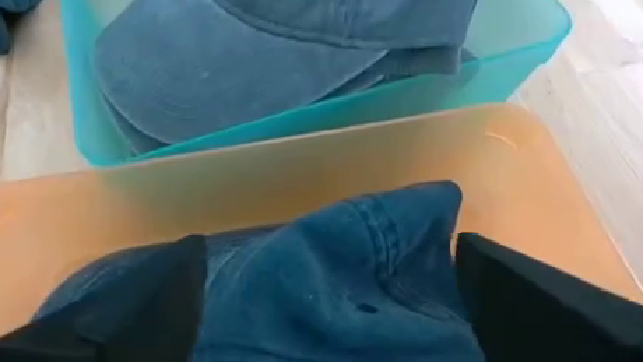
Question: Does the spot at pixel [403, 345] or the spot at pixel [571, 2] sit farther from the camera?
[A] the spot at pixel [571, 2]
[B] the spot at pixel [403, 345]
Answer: [A]

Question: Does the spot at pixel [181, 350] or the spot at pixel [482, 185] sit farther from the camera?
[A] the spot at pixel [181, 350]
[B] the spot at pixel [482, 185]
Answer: [B]

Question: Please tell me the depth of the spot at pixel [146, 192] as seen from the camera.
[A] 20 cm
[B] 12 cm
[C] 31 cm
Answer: [A]

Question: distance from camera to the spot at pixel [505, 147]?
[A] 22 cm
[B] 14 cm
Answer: [A]

